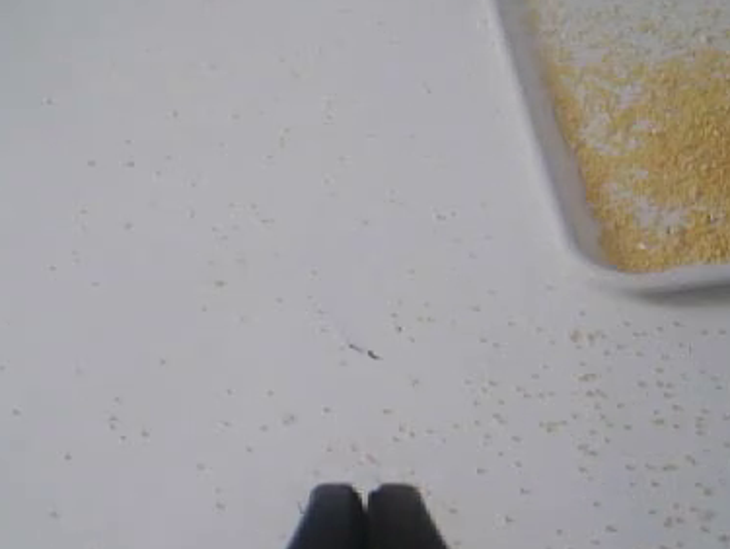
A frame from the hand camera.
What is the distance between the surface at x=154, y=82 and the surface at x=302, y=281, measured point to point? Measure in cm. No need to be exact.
18 centimeters

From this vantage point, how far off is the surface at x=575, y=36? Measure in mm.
483 millimeters

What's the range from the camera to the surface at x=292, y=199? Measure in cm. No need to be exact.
42 centimeters

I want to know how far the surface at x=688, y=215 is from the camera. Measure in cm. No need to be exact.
38 centimeters

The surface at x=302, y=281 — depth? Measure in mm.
386 millimeters

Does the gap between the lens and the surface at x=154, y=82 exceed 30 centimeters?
Yes

